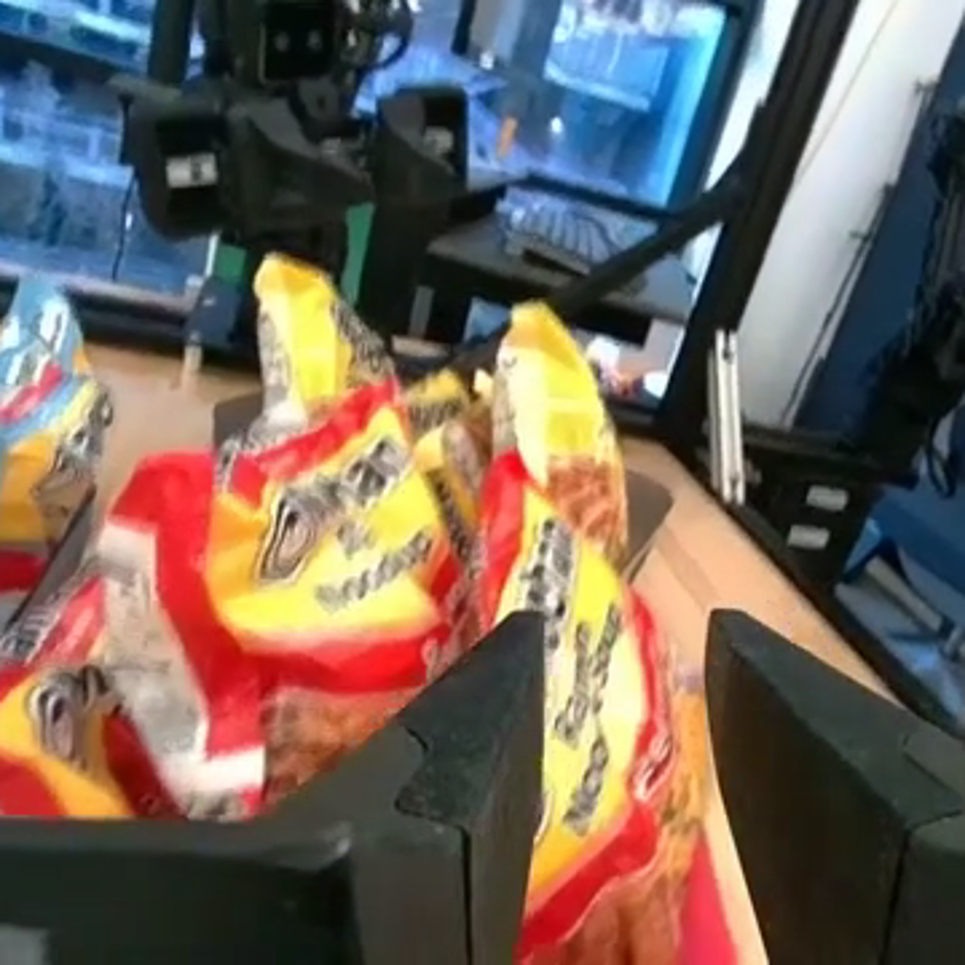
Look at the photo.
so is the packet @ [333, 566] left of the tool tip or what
Yes

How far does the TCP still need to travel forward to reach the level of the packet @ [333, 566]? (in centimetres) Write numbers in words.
Nine centimetres

